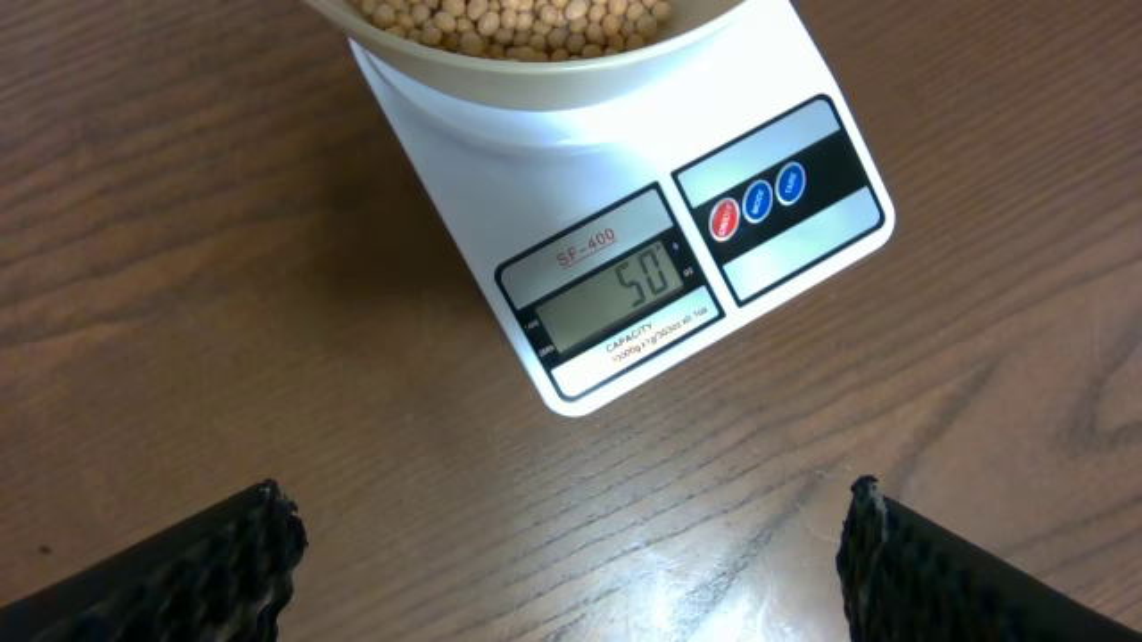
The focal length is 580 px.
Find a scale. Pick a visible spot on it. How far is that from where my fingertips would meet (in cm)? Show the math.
Where the fingertips would meet: pixel (569, 527), depth ≈ 9.5 cm
Scale: pixel (652, 211), depth ≈ 21.3 cm
Ahead = object depth - fingertip depth = 21.3 - 9.5 = 11.8 cm
Right of the fingertips ≈ 2.9 cm
Down from the fingertips ≈ -7.4 cm
Straight-line distance = sqrt(ahead^2 + right^2 + down^2) = sqrt(11.8^2 + 2.9^2 + (-7.4)^2) = 14.2 cm
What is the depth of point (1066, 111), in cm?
23.6
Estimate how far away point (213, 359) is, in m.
0.21
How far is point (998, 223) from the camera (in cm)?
23.2
